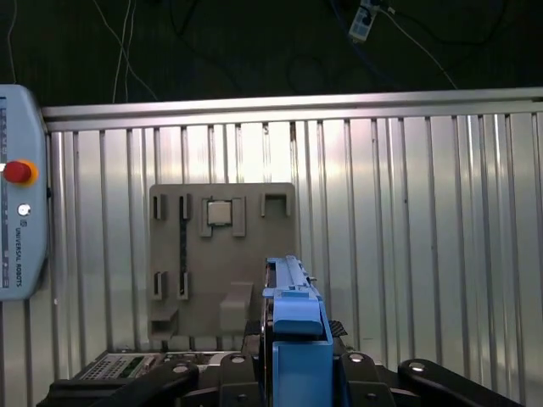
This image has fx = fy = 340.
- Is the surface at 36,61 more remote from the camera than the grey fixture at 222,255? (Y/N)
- Y.
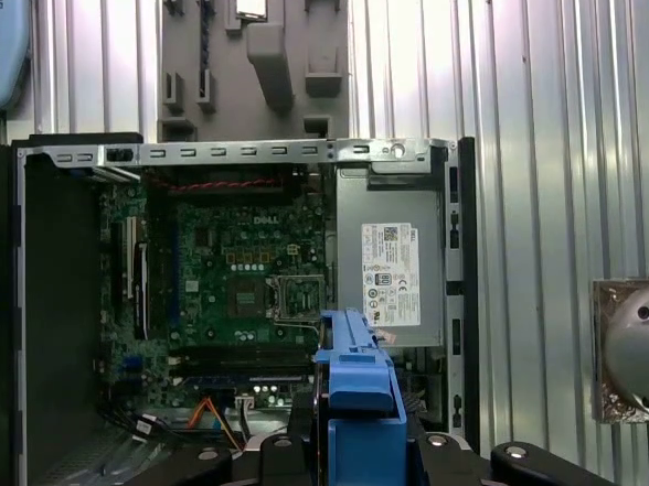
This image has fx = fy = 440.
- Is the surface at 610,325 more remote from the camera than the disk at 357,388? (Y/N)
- Y.
